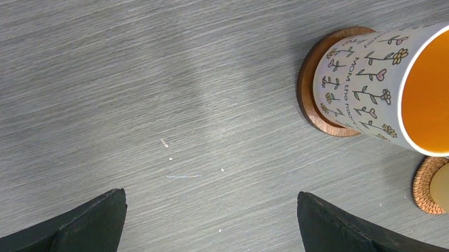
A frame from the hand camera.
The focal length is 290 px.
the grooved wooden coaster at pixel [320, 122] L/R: right
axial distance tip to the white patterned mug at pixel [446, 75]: 111mm
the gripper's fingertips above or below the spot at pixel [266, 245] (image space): above
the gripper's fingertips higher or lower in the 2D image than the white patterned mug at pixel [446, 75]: lower
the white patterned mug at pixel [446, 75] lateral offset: right by 180mm
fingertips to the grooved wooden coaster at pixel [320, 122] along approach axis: 143mm
